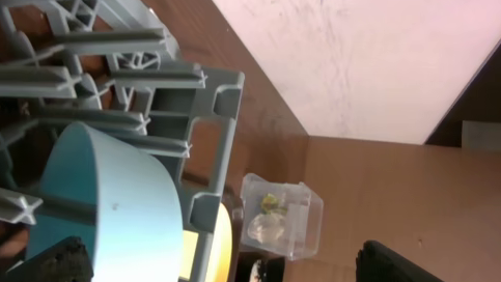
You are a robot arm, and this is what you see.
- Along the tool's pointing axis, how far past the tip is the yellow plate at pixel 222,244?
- roughly 12.3in
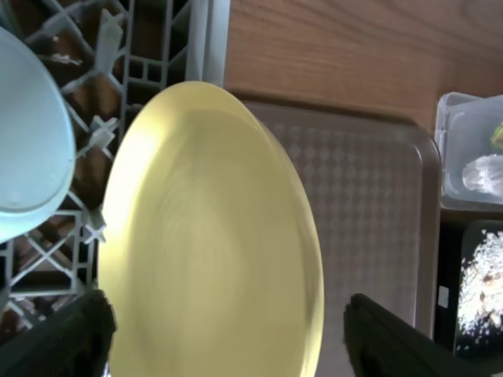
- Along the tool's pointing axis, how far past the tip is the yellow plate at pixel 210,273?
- roughly 2.5in
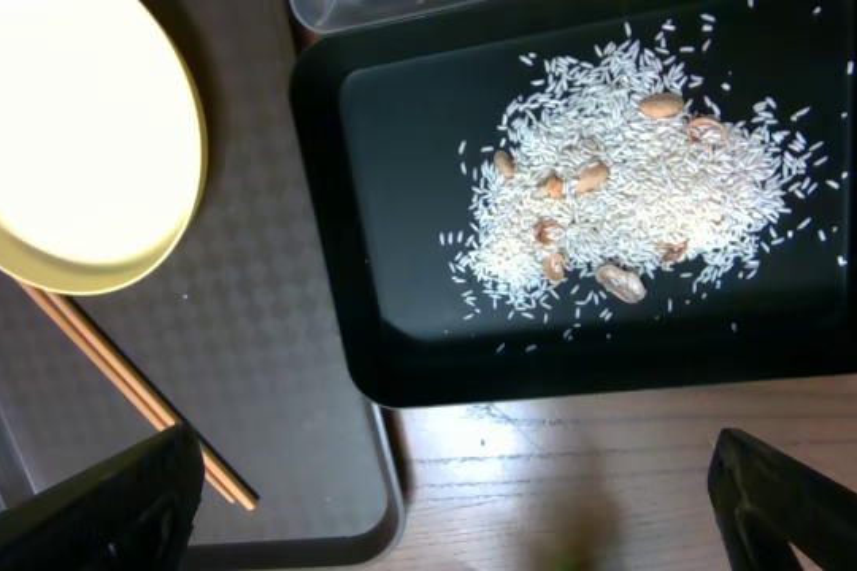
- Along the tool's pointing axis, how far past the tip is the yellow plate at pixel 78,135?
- roughly 9.2in
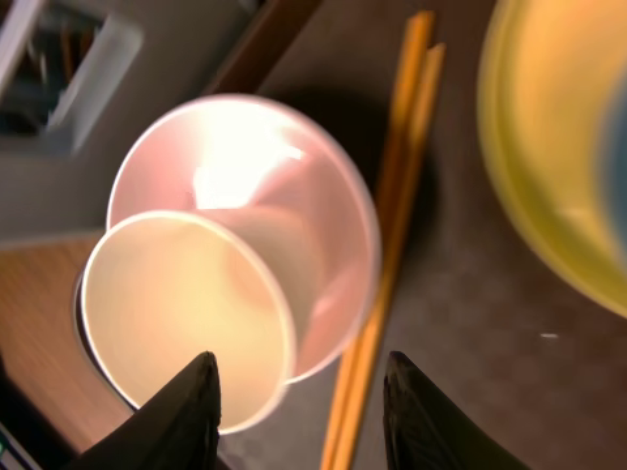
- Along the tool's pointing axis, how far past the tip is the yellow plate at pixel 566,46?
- roughly 4.1in
